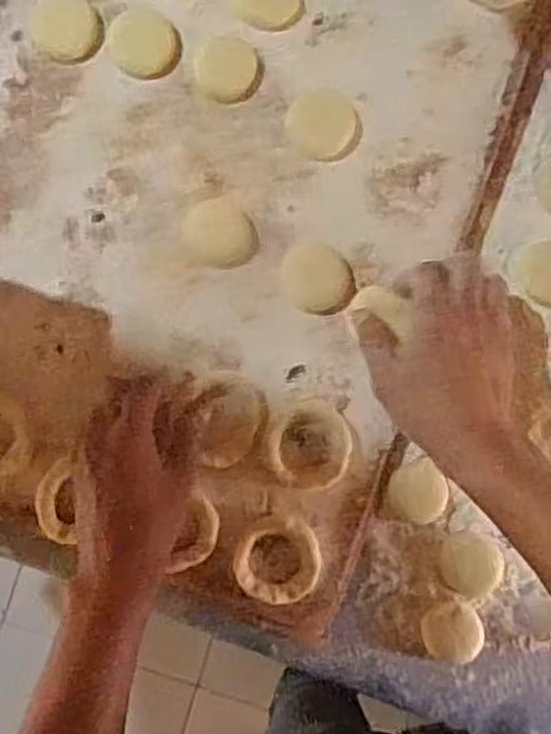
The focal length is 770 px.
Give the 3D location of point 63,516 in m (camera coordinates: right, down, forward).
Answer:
(-0.160, 0.113, 0.566)

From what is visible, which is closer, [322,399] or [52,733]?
[52,733]

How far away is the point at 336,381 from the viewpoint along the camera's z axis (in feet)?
1.935

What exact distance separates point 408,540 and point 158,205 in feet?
1.072

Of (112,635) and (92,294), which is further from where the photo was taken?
(92,294)

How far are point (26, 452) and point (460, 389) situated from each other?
325 mm

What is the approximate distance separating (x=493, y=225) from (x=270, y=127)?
0.194 metres

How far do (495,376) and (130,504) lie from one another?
0.857 ft

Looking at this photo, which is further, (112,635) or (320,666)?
(320,666)

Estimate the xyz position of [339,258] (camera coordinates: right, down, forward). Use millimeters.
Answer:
(49, -83, 602)

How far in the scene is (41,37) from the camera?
2.033 ft

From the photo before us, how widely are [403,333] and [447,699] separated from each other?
0.277 meters

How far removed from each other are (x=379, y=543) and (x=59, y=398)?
0.270 meters

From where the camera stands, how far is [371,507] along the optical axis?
58.3 cm

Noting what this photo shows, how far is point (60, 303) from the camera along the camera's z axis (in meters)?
0.592

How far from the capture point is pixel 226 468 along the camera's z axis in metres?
0.570

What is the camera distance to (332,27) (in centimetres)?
61.9

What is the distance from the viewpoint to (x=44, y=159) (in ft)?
1.998

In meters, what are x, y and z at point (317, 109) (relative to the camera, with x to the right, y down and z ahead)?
(0.032, -0.201, 0.613)

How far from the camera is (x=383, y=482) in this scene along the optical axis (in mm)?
595

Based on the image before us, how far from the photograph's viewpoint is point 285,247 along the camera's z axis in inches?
23.68
